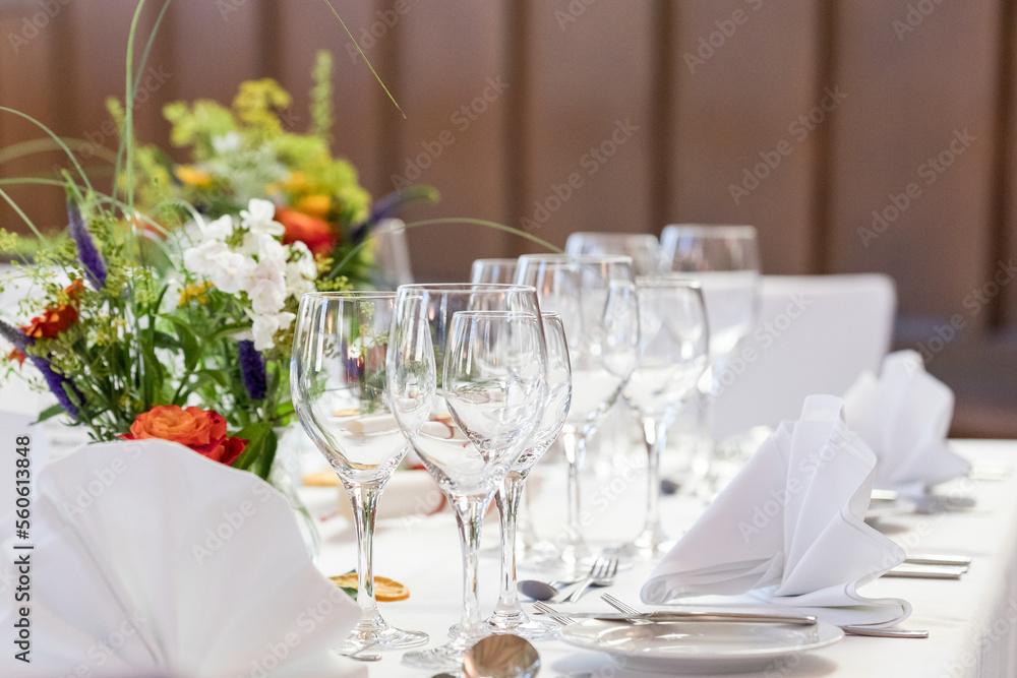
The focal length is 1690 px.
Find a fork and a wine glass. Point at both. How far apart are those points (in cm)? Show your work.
Fork: pixel (847, 630), depth ~ 97.8 cm
Wine glass: pixel (467, 407), depth ~ 92.2 cm
Gap in the image plane ~ 25.5 cm
Depth gap = 97.8 - 92.2 = 5.6 cm
Distance = sqrt(gap in the image plane**2 + depth gap**2) = sqrt(25.5**2 + 5.6**2) = 26.1 cm
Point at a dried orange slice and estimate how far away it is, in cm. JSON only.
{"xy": [380, 587], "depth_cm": 109.4}
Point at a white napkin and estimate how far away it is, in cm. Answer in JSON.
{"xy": [792, 528], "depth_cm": 105.2}
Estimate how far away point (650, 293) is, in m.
1.251
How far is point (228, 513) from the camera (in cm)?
88.4
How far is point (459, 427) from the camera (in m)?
0.928
